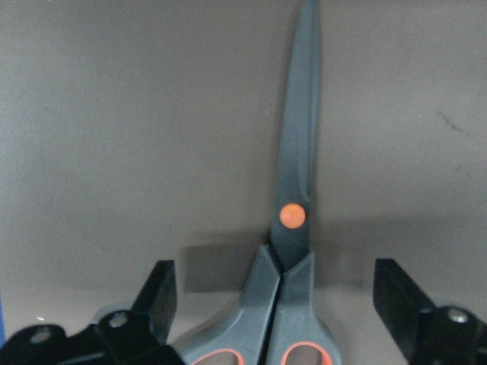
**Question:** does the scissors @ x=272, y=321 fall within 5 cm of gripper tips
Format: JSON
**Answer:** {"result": true}

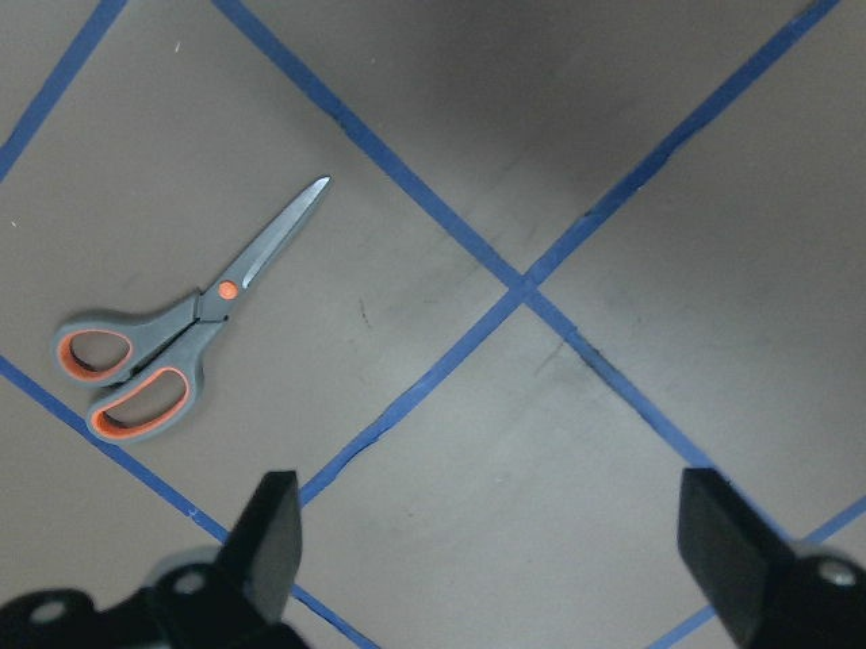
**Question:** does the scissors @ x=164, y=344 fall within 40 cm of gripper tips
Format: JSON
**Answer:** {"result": true}

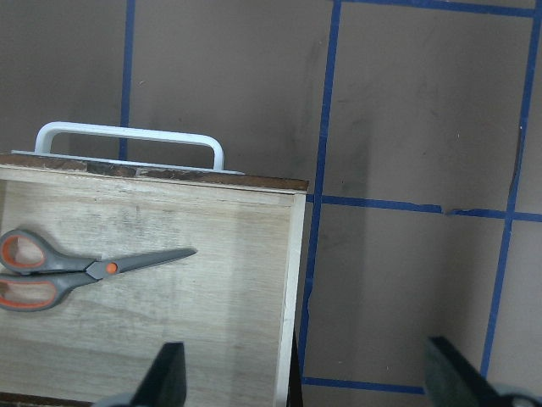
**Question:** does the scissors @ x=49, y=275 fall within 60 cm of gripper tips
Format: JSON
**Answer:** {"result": true}

